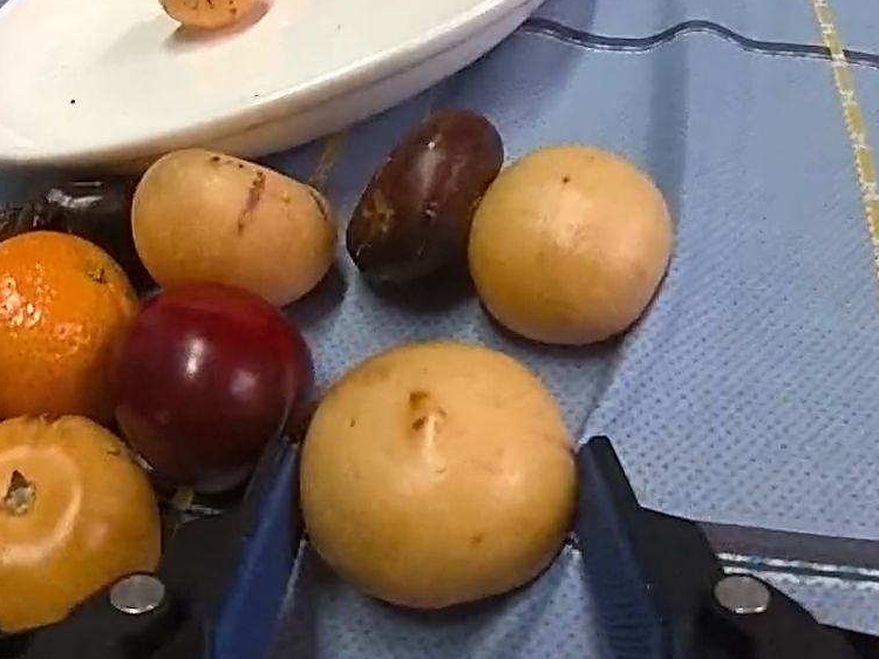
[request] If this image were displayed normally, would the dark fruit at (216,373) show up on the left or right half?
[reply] left
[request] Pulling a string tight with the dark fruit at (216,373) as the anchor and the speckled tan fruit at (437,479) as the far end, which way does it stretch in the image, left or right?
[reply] right
